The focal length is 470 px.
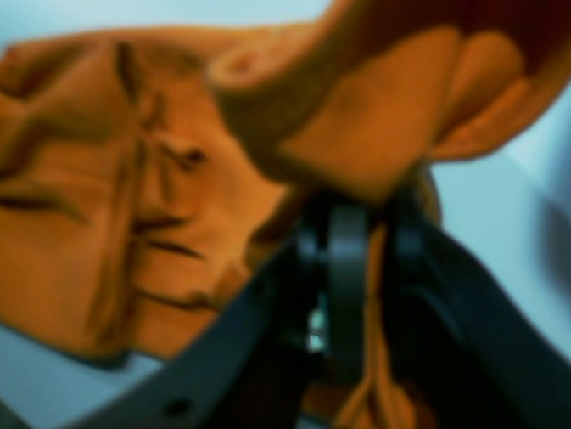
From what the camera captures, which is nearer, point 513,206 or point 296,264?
point 296,264

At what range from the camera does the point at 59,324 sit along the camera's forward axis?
0.897 feet

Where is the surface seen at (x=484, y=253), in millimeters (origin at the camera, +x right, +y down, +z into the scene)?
(79, 15, 173)

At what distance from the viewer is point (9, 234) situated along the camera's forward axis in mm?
307

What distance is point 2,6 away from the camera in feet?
1.197

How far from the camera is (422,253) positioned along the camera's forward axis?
0.085 metres

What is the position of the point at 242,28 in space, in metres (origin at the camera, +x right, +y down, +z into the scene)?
(-0.020, -0.095, 0.253)

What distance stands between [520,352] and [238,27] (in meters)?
0.232

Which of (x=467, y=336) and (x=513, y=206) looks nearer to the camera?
(x=467, y=336)

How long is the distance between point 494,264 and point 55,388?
25.3cm

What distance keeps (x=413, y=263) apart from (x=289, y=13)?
0.628ft

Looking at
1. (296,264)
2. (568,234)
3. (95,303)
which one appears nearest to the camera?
(296,264)

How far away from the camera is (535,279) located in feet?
0.533

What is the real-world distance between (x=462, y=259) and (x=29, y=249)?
28.0 cm

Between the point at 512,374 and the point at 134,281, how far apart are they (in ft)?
0.723

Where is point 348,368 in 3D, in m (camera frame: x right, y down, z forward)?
(0.013, 0.032, 0.095)

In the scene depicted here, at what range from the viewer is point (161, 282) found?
236mm

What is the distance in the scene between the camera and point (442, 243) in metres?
0.088

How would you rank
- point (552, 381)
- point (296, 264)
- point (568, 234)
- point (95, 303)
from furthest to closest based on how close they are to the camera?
point (95, 303) → point (568, 234) → point (296, 264) → point (552, 381)

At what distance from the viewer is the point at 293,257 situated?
3.66 inches

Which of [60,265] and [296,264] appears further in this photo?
[60,265]

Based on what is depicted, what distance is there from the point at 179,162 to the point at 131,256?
0.054 m

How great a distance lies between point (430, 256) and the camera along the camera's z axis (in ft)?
0.278
